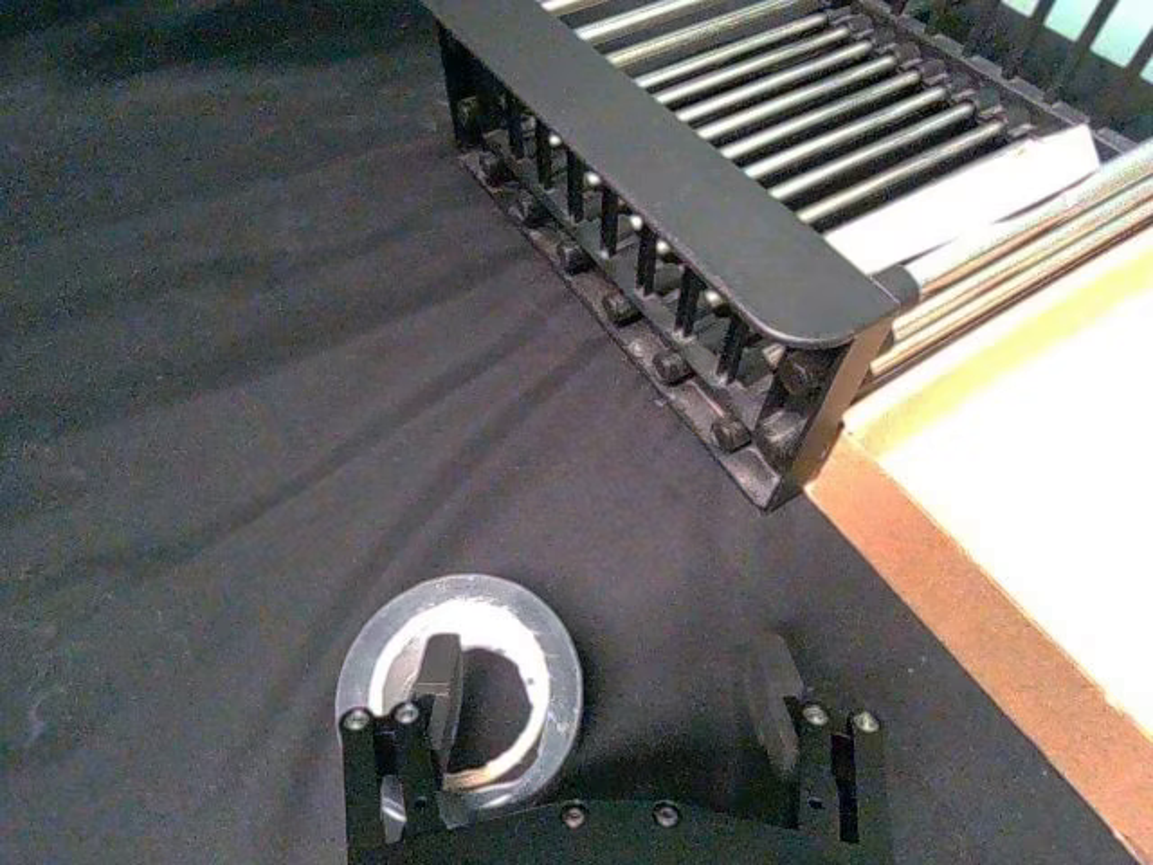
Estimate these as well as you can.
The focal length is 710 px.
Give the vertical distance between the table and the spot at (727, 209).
About 8.7 centimeters

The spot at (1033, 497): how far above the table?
About 0.0 centimeters

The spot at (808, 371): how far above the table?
About 6.7 centimeters

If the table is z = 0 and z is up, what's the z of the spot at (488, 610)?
About 2.2 centimeters

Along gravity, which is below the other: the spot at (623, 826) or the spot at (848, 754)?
The spot at (848, 754)

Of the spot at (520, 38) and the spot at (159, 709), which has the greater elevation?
The spot at (520, 38)

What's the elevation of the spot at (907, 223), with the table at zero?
About 6.9 centimeters

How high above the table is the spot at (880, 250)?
About 6.7 centimeters

